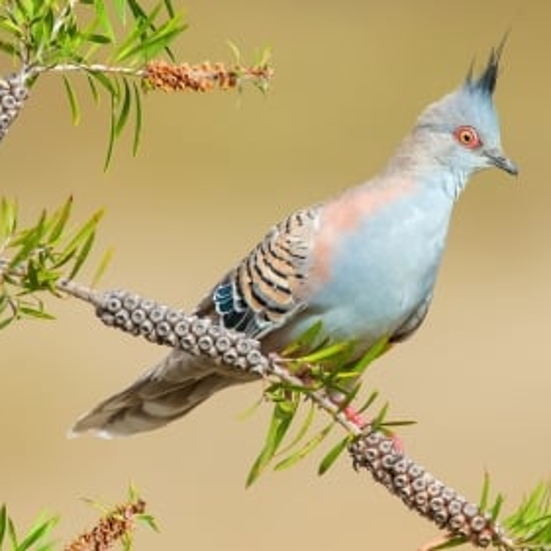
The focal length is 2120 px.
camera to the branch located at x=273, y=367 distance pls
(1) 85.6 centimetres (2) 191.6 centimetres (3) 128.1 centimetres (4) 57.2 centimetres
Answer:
(3) 128.1 centimetres
